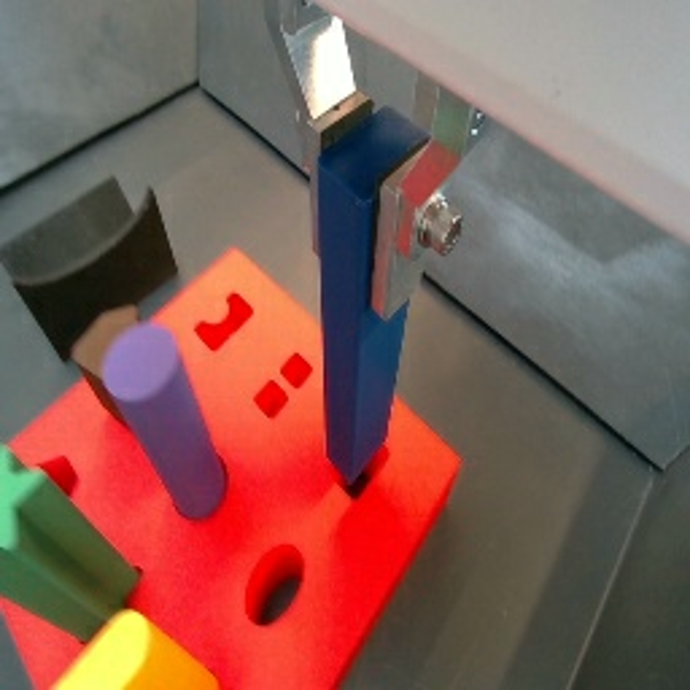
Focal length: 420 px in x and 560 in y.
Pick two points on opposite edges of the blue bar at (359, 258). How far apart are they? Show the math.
Physical size ~ 14.8 cm
Edge pixels: (335, 466), (377, 112)
Size in pixels = sqrt((377 - 335)**2 + (466 - 112)**2) = 356 px
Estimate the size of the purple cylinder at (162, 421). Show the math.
Physical size ~ 9.9 cm
Edge pixels: (127, 329), (198, 515)
Size in pixels = sqrt((198 - 127)**2 + (515 - 329)**2) = 199 px
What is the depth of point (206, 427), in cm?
22.7
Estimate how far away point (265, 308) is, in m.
0.332
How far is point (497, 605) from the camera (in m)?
0.276
